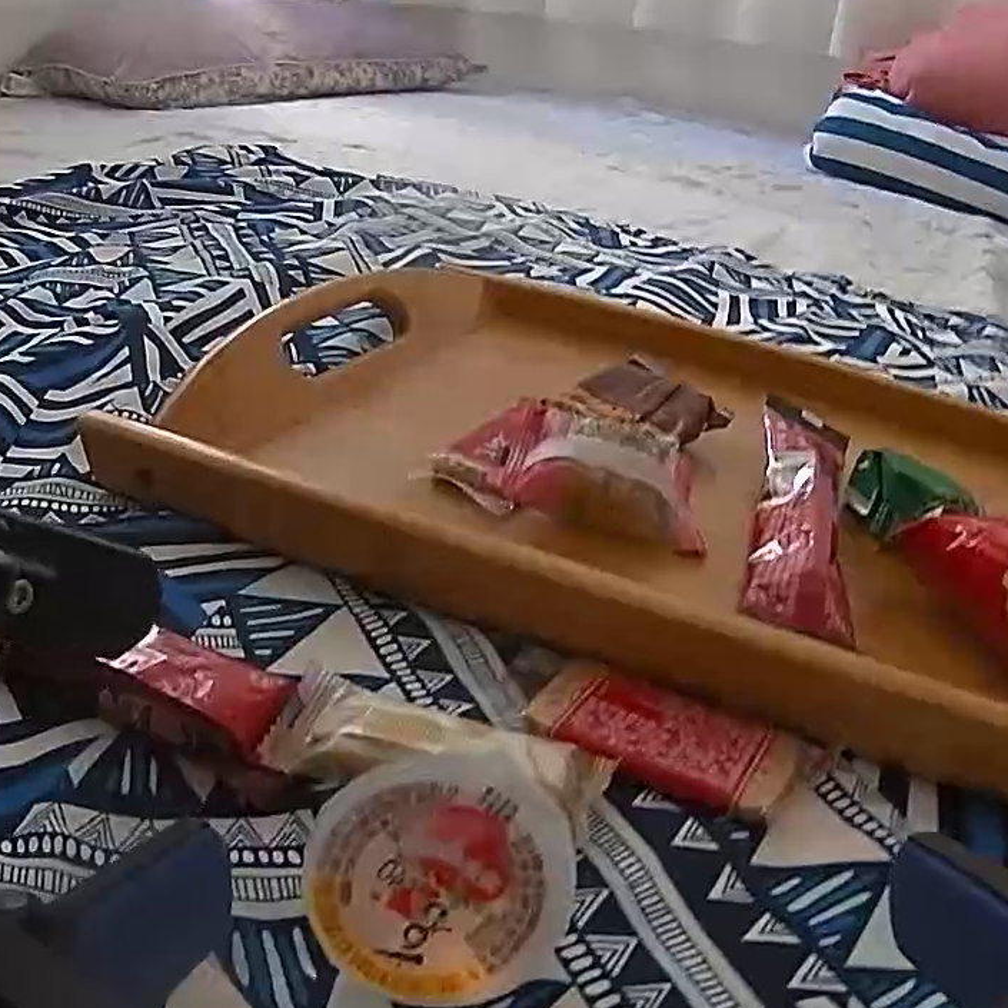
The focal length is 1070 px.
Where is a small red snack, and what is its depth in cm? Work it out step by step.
Location: (715, 759)
Opposite edges: (537, 695), (791, 786)
Span in pixels = sqrt((791 - 537)**2 + (786 - 695)**2) = 270 px
Actual span ~ 6.5 cm
Distance from the camera = focal length * actual span / span in pixels = 1070 * 6.5 / 270 = 25.8 cm
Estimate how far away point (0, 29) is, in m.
1.27
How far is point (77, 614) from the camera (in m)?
0.15
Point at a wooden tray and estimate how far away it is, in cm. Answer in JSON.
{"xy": [349, 514], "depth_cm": 29.2}
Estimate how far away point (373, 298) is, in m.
0.44
